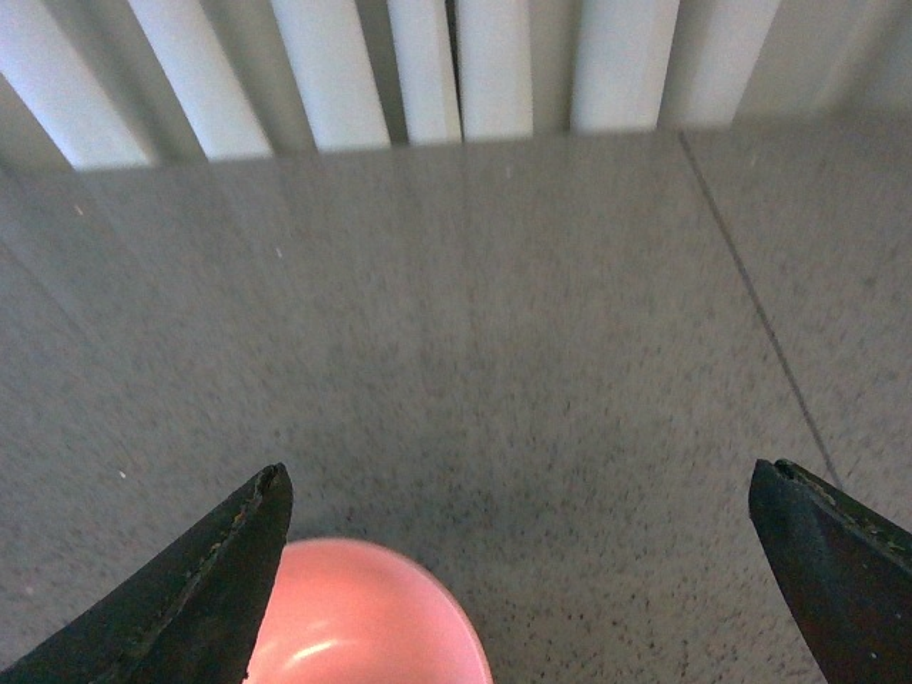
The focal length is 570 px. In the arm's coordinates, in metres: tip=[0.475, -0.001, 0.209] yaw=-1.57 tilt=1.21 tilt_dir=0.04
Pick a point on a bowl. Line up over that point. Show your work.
Bowl: pixel (356, 613)
Where the gripper would land: (511, 675)
Gap right in the picture ≈ -0.070 m
Gap up in the picture ≈ 0.023 m
Picture right, in the arm's axes = (cos(yaw), sin(yaw)) = (cos(-1.57), sin(-1.57)) = (0.001, -1.000)
Picture up, in the arm's axes = (-sin(yaw), cos(yaw)) = (1.000, 0.001)
Move = gap right * picture right + gap up * picture up = -0.070 * (0.001, -1.000) + 0.023 * (1.000, 0.001) = (0.023, 0.070) m
Target = tip + move = (0.475, -0.001) + (0.023, 0.070) = (0.498, 0.069) m
Length of the move = sqrt(0.023^2 + 0.070^2) = 0.074 m
Lined up already (within 0.02 m)? 0.074 >= 0.02, so no
